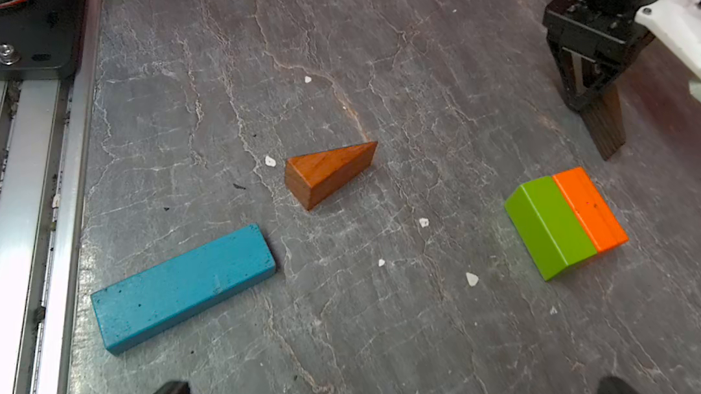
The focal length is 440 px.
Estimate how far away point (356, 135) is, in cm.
33.7
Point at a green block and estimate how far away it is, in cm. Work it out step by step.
Pixel: (556, 239)
Opposite edges: (522, 239), (573, 211)
Size in the image = sqrt((573 - 522)^2 + (239 - 211)^2) = 58 px
Real size ≈ 4.0 cm
Depth = focal length * real size / size in the image = 440 * 4.0 / 58 = 30.3 cm
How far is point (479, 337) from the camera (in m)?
0.277
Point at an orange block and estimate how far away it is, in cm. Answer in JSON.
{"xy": [603, 228], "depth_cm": 30.7}
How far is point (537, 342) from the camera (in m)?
0.284
